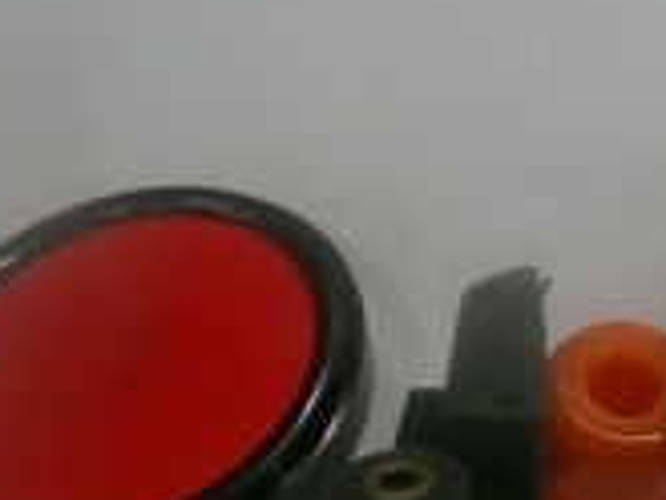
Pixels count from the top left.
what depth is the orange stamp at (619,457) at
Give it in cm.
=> Its depth is about 8.2 cm.
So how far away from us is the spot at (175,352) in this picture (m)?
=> 0.139 m, roughly.
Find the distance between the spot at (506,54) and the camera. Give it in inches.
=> Roughly 7.5 in from the viewpoint.
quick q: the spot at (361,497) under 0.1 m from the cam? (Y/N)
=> Y.
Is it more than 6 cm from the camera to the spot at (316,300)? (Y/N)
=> Y.
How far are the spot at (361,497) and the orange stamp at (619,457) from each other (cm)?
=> ~2.9 cm
